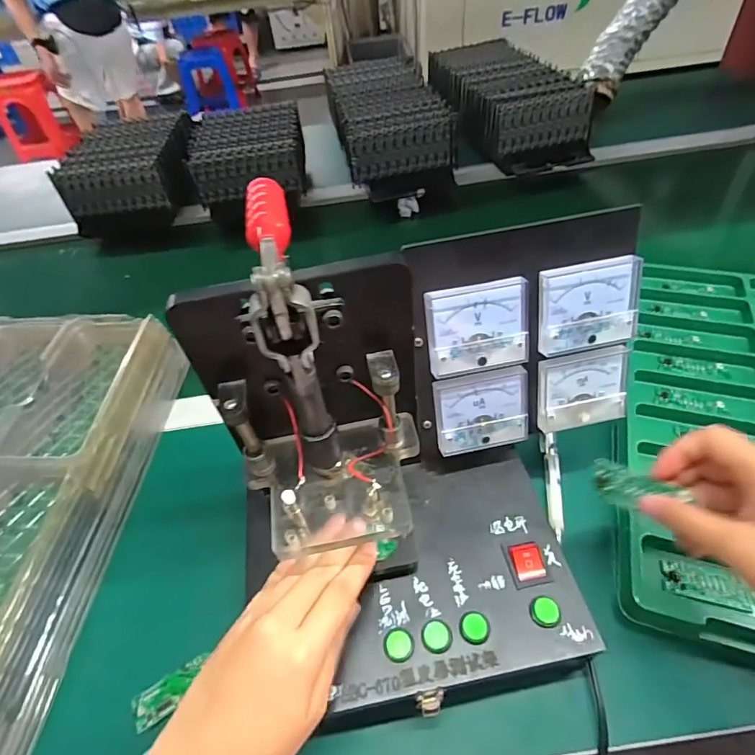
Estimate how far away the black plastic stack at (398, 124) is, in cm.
84.1
